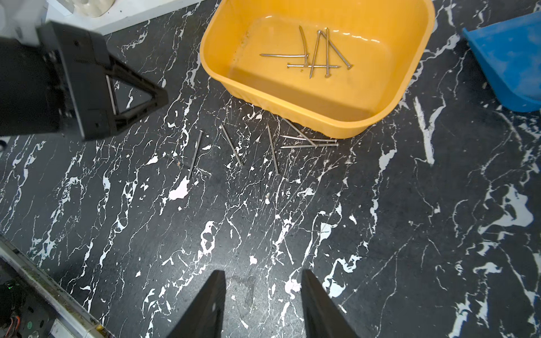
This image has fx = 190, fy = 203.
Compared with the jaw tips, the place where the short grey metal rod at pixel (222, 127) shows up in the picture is higher.
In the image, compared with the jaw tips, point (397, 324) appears lower.
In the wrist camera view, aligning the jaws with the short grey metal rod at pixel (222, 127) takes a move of 65mm to the left and 12mm up.
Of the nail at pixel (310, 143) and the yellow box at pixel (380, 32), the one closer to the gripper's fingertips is the nail.
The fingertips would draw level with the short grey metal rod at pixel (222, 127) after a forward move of 229mm.
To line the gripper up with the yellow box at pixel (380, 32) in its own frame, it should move 149mm to the right and 128mm up.
